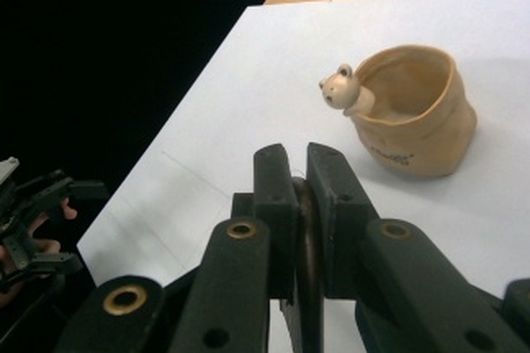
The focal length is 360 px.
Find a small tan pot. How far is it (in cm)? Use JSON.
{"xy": [416, 128], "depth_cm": 22.3}
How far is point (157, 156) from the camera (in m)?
0.56
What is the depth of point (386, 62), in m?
0.27
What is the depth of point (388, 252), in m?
0.06
